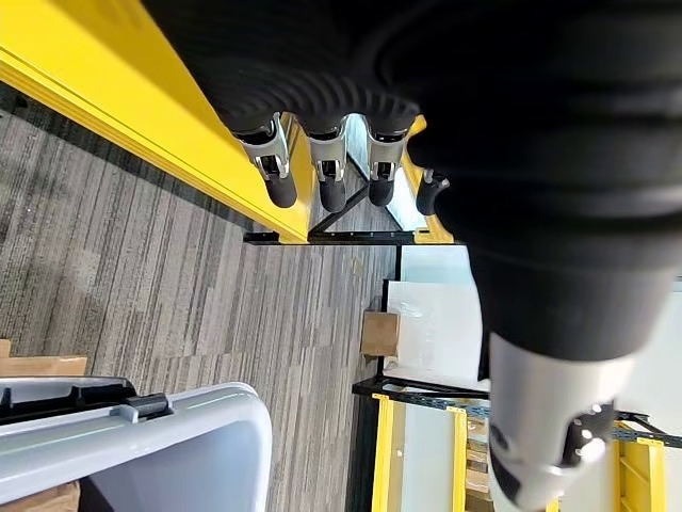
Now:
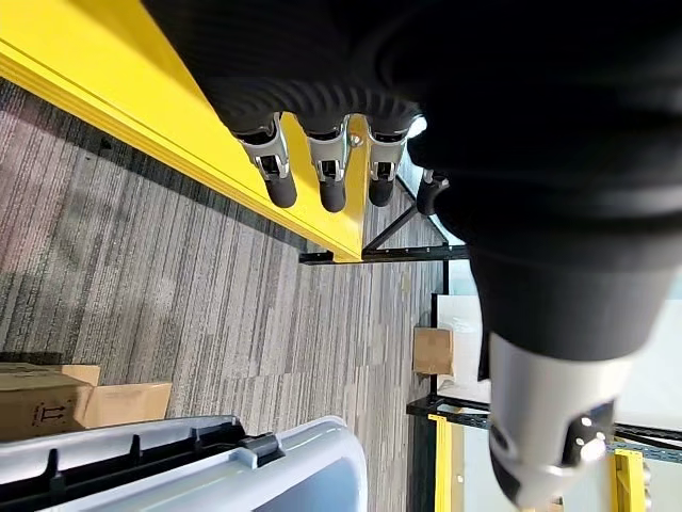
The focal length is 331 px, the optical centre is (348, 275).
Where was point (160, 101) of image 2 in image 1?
[76, 59]
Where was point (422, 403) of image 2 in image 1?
[368, 383]
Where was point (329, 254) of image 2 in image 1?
[275, 235]
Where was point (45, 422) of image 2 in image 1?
out of view
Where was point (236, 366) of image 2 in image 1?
[169, 345]
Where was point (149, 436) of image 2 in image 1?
[24, 391]
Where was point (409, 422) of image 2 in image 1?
[354, 402]
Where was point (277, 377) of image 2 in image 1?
[215, 356]
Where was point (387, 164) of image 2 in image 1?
on the gripper
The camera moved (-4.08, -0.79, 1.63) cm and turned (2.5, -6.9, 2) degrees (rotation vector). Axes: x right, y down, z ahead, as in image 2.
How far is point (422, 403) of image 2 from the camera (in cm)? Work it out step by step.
Match in image 1: (368, 383)
Lens distortion: small
Without the rotation = (368, 383) rotated by (-2.5, 6.9, -2) degrees = (413, 400)
Disparity in x = 413 − 422 = -9 px, too small to triangulate
Depth by eye ≈ 160.9 cm
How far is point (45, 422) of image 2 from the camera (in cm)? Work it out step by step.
Match in image 1: out of view, so can't triangulate
Depth by eye ≈ 30.5 cm
